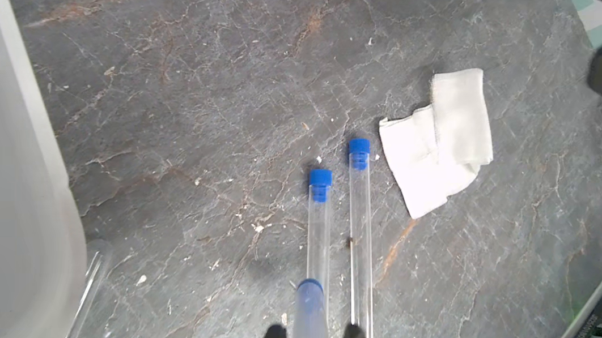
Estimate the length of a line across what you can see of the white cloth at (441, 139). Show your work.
Physical span ~ 8.7 cm
Opposite edges: (387, 163), (488, 120)
Span in the image = sqrt((488 - 387)**2 + (163 - 120)**2) = 110 px
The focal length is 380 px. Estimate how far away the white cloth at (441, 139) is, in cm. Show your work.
Distance = focal length * physical span / span in the image = 380 * 8.7 / 110 = 30.1 cm
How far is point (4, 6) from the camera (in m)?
0.149
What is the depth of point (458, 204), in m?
0.333
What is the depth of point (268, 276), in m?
0.240
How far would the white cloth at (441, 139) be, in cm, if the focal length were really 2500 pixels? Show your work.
Distance = focal length * physical span / span in the image = 2500 * 8.7 / 110 = 197.7 cm
